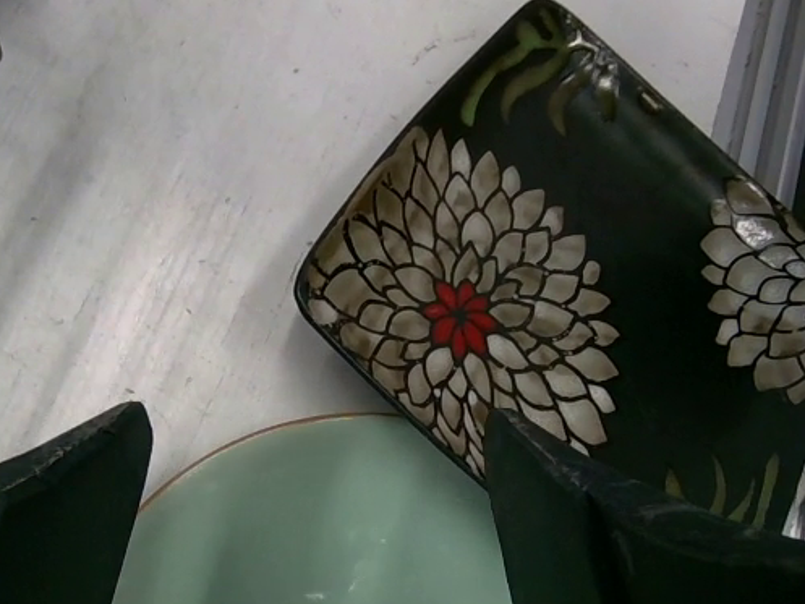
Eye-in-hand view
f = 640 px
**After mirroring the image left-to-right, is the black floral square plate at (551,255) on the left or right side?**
left

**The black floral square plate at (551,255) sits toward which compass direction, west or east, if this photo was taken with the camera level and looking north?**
east

